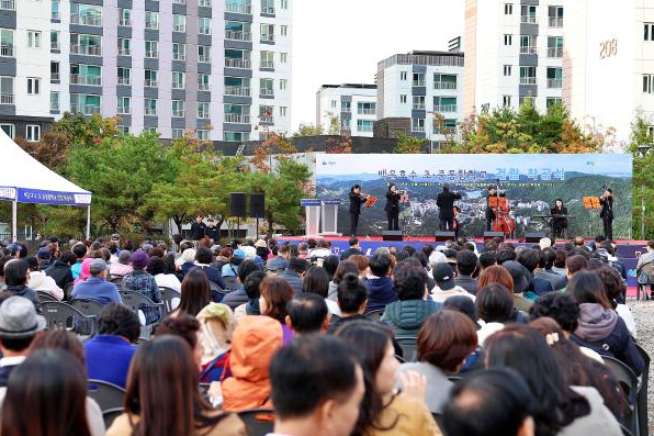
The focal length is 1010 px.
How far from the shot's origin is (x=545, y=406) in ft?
10.8

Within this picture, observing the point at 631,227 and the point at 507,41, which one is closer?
the point at 631,227

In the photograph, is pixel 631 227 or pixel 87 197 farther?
pixel 631 227

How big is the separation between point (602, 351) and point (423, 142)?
47282 millimetres

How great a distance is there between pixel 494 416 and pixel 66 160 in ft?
119

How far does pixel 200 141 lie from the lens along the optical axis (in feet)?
174

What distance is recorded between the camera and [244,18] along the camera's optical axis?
219 feet

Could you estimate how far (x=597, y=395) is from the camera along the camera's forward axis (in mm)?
3638

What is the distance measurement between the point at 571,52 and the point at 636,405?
1774 inches

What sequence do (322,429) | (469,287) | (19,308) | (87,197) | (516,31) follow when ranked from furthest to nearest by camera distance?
(516,31) > (87,197) > (469,287) > (19,308) > (322,429)

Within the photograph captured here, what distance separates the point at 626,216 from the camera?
2727 centimetres

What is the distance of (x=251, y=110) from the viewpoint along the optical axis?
2665 inches

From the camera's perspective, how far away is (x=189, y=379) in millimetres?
3346

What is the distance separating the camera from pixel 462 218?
26.7 meters

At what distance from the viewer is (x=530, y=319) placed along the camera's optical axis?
17.2 feet

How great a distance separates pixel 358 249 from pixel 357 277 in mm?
6341

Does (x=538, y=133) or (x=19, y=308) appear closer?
(x=19, y=308)

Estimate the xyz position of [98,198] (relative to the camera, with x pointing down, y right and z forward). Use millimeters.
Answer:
(-628, -7262, 32052)

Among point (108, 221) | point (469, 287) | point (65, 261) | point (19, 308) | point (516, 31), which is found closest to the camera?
point (19, 308)

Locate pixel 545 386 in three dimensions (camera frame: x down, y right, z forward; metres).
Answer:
(0.55, 0.71, 3.26)

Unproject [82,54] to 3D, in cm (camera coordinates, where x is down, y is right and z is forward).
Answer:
(-1012, -1511, 6249)

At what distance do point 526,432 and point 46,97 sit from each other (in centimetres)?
4242

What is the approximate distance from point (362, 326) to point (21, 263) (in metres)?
4.67
